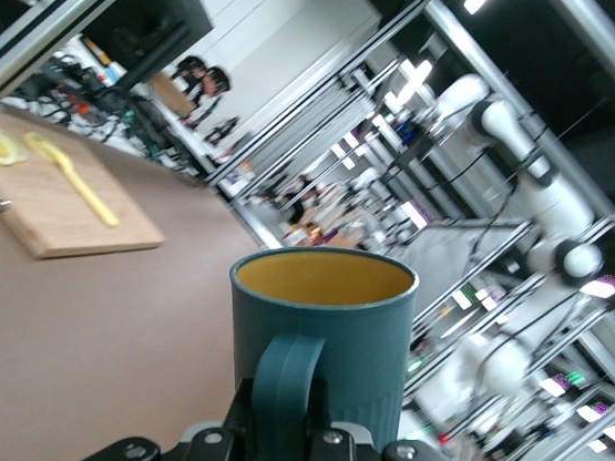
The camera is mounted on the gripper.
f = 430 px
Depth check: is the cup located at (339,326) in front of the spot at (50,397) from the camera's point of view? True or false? True.
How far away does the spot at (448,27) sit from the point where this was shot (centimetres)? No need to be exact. 177 cm.
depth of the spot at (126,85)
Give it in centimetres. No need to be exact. 121 cm.
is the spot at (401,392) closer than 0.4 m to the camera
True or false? True.
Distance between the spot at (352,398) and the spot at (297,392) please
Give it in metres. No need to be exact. 0.03 m.
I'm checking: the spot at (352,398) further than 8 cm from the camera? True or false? True.
